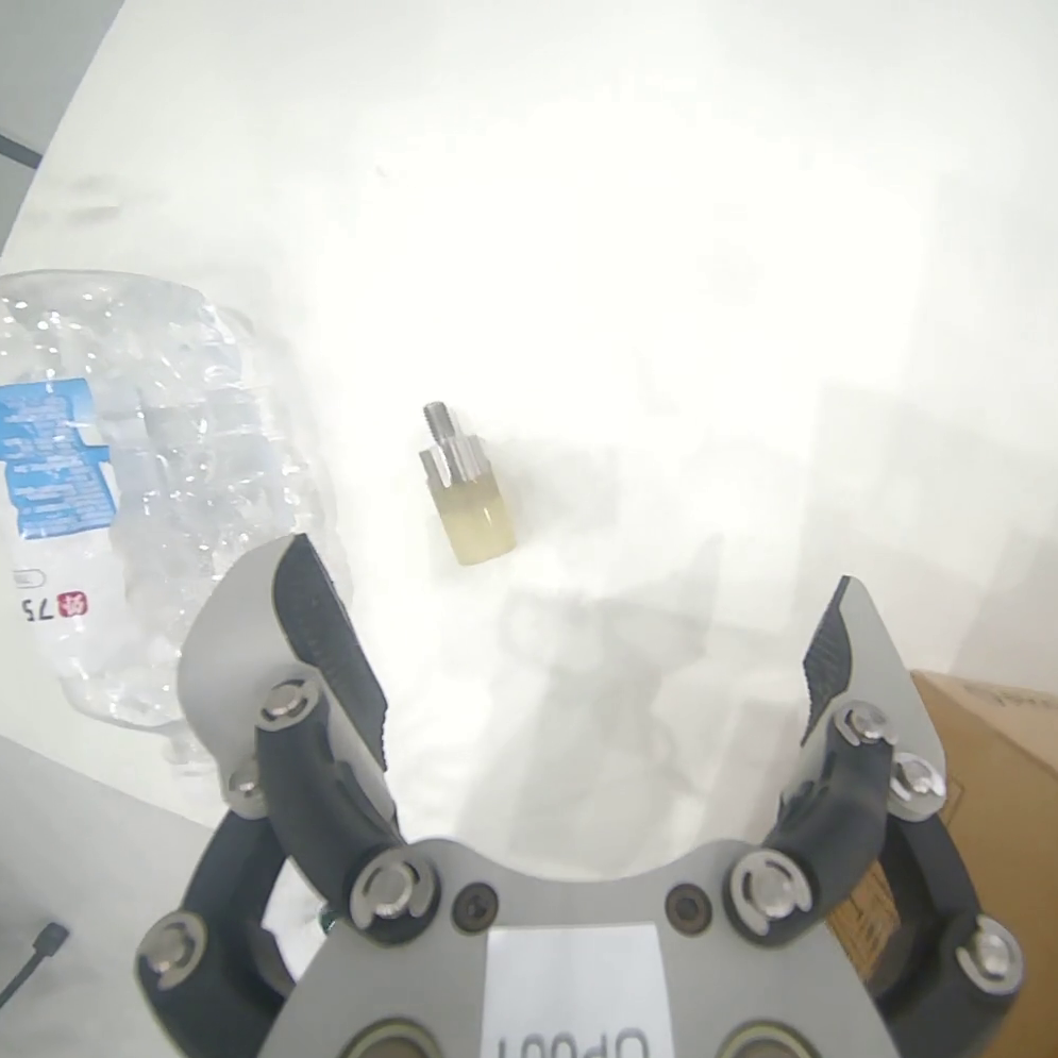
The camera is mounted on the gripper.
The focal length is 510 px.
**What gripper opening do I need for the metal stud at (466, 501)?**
~0.025 m

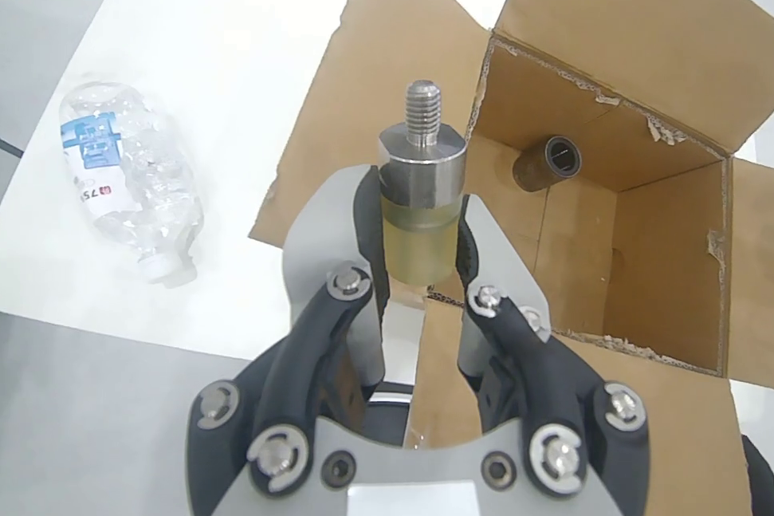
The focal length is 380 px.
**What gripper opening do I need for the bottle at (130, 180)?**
~0.095 m

